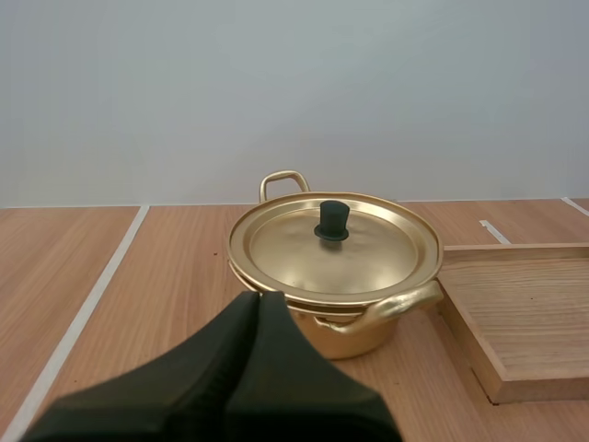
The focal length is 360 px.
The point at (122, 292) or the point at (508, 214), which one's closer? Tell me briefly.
The point at (122, 292) is closer.
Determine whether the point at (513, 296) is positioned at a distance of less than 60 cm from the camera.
Yes.
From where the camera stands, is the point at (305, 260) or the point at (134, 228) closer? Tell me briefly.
It's the point at (305, 260).
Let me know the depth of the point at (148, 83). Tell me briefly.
I'd estimate 41.3 cm.
